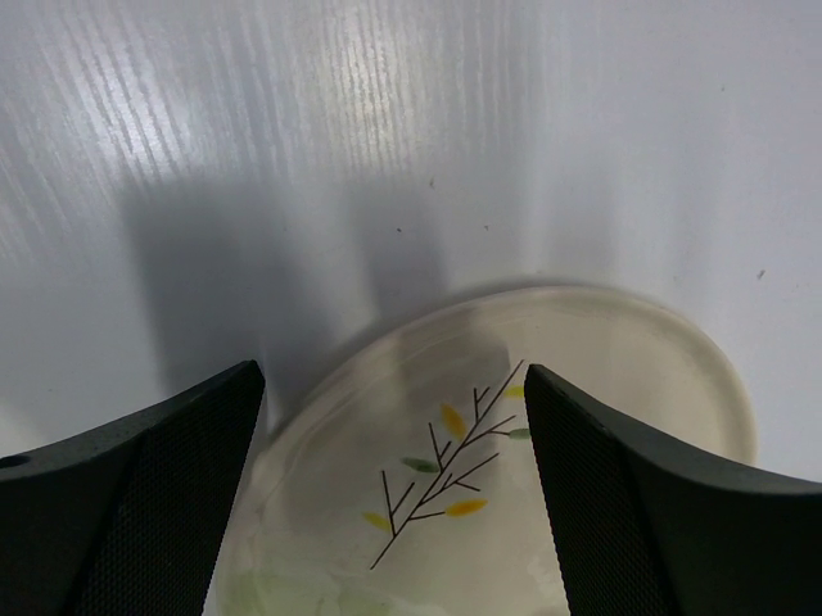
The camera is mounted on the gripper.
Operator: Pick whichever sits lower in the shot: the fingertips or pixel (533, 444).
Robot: pixel (533, 444)
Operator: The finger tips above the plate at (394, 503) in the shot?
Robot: yep
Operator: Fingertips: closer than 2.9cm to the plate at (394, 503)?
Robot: nope
